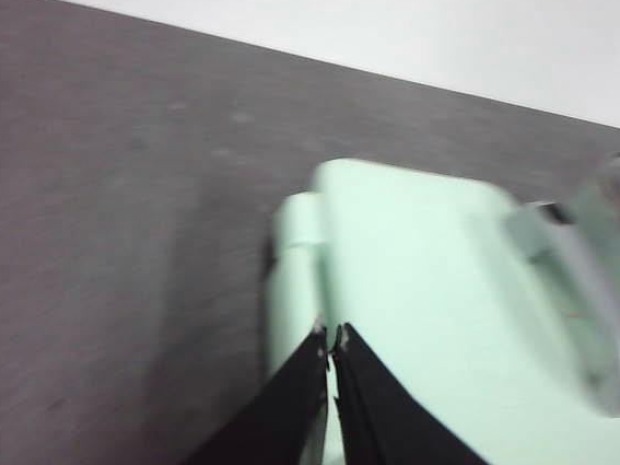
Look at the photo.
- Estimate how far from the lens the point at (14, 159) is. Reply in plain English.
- That's 40.0 centimetres.
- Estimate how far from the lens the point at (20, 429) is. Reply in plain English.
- That's 26.5 centimetres.
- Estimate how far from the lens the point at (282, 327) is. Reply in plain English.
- That's 28.1 centimetres.
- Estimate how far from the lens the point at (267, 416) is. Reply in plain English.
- That's 8.2 centimetres.
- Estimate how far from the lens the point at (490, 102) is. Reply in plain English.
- That's 76.7 centimetres.
